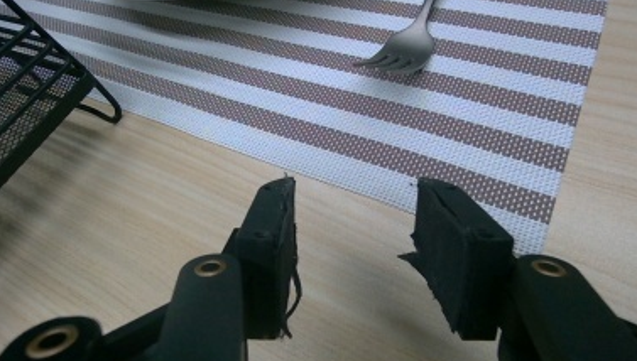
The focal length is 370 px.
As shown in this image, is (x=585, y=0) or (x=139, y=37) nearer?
(x=585, y=0)

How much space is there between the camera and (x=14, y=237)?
0.169 m

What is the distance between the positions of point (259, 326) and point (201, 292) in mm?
18

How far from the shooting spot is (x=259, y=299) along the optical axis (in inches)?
2.84

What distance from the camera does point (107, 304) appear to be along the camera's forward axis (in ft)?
0.469

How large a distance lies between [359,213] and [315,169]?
28 mm

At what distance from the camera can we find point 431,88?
0.541ft

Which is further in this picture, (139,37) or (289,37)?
(139,37)

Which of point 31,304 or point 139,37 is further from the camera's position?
point 139,37

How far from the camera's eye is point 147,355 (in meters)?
0.062

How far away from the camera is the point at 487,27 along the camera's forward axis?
177 mm

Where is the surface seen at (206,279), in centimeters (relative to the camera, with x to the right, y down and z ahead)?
(-2.0, 1.7, 6.5)

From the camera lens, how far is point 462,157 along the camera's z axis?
0.145m

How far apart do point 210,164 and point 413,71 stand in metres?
0.102

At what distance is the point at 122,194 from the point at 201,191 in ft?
0.130

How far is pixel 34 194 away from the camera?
7.06 inches

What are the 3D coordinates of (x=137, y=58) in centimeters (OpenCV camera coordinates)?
(-10.7, -7.3, 21.8)
